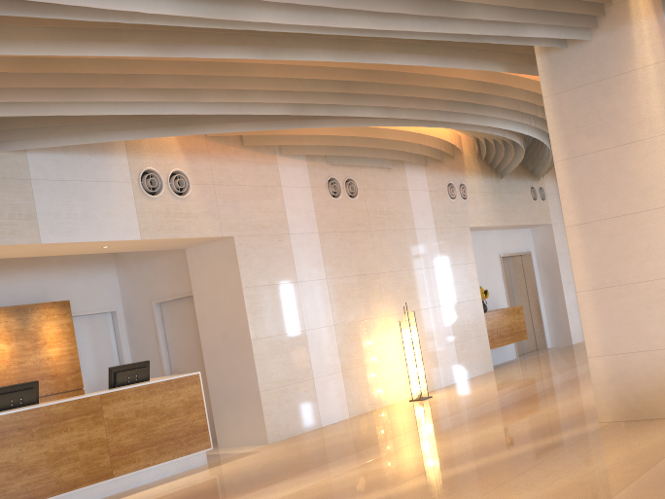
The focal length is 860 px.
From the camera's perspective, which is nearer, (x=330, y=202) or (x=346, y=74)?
(x=346, y=74)

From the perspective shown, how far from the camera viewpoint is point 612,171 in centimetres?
770

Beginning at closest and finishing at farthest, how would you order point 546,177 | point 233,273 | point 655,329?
1. point 655,329
2. point 233,273
3. point 546,177

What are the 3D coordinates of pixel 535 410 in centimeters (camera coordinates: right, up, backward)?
(225, -180, -936)

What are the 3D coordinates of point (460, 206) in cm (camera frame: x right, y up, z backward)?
(226, 76, -1517)

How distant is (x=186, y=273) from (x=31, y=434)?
3.74m

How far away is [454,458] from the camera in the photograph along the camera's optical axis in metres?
7.44

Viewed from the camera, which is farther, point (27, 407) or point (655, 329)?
point (27, 407)

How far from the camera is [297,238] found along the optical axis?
1171cm

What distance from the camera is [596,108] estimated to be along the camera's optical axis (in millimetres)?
7773

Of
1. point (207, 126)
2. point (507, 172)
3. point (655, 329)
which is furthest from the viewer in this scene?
point (507, 172)

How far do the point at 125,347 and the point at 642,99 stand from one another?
8015 mm

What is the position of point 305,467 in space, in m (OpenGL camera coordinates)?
(-0.26, -2.14, -8.43)

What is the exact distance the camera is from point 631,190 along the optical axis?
759 cm

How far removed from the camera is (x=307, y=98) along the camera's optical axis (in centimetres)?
888

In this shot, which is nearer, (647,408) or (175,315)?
(647,408)

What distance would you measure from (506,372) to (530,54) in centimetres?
710

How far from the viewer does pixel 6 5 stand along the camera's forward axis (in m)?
5.45

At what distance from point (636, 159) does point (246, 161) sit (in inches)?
209

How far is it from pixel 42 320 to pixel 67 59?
4707mm

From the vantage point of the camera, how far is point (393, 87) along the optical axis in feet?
30.9

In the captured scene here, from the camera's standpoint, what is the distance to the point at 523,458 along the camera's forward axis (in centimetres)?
687

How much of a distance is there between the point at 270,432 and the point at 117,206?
3.31 meters
